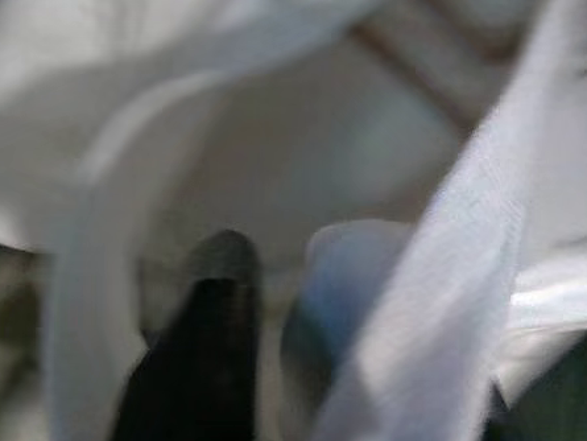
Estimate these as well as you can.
Q1. depth from camera for the surface at (214, 374)
Use a full sentence.
A1. The surface at (214, 374) is at a depth of 62 millimeters.

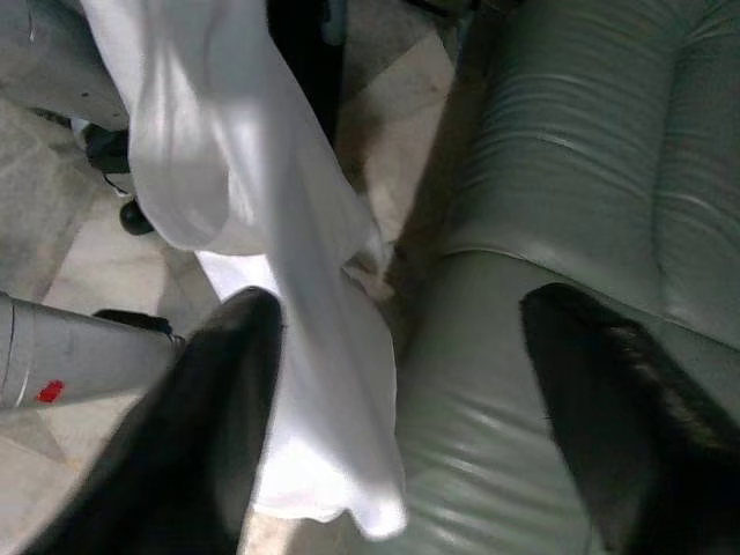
Q2. depth from camera for the surface at (433, 193)
Use a full sentence.
A2. The surface at (433, 193) is at a depth of 901 millimeters.

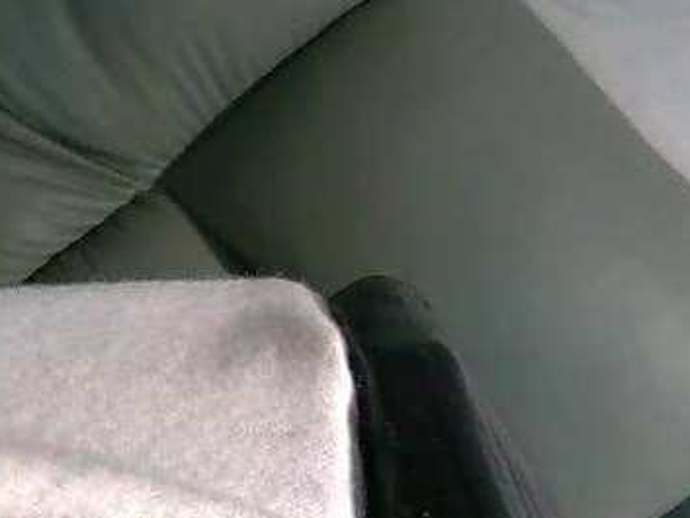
Q3. depth from camera for the surface at (438, 104)
Use a full sentence.
A3. The surface at (438, 104) is at a depth of 687 millimeters.

